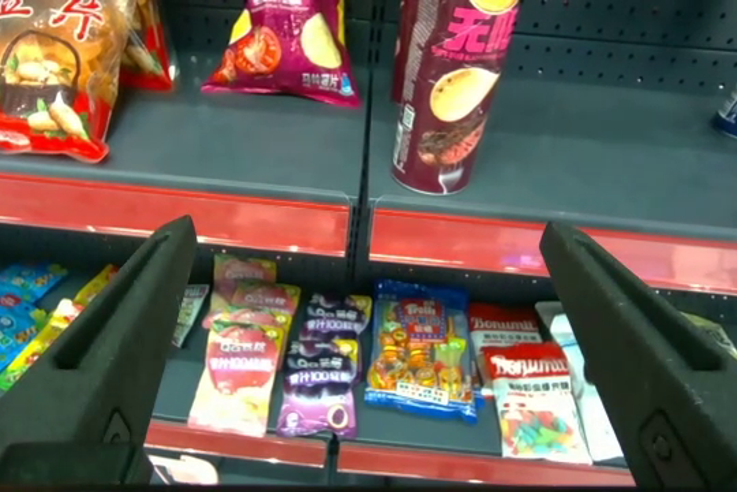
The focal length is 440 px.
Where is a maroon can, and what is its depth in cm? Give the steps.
Position in the image: (449, 82)
Opposite edges: (403, 91), (492, 98)
Size in the image = √((492 − 403)² + (98 − 91)²) = 89 px
Real size ≈ 6.3 cm
Depth = focal length × real size / size in the image = 440 × 6.3 / 89 = 31.1 cm
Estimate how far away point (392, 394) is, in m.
0.63
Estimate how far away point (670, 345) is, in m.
0.09
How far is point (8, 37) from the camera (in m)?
0.36
